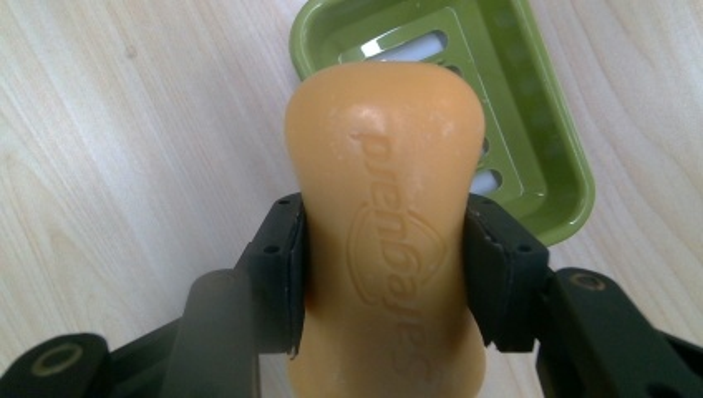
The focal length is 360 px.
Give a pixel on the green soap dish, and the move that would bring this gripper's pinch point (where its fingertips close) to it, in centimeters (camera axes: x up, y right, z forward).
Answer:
[531, 106], offset (4.5, 6.7, 3.9)

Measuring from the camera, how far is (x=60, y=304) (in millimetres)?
188

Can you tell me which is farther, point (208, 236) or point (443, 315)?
point (208, 236)

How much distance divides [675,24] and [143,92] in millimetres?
259

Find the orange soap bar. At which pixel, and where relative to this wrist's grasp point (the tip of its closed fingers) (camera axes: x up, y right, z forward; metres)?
[385,224], offset (0.001, -0.001, -0.034)

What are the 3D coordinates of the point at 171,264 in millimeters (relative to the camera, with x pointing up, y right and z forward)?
(-34, -92, 185)

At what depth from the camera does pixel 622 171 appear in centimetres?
17.8

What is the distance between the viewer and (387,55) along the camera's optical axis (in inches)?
6.63

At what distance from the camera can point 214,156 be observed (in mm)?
180

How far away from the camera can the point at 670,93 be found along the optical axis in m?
0.174

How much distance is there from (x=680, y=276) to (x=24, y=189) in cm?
33.7

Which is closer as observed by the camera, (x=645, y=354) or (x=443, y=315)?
(x=645, y=354)

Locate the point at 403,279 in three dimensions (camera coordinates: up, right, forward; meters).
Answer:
(-0.018, 0.012, 0.080)

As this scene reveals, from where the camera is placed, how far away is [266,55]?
17.5 centimetres

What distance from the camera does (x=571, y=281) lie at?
0.218ft

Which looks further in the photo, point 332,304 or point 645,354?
point 332,304

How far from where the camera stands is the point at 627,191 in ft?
0.586

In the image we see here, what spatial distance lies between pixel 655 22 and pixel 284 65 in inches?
7.05

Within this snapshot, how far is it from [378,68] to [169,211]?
14.5 centimetres
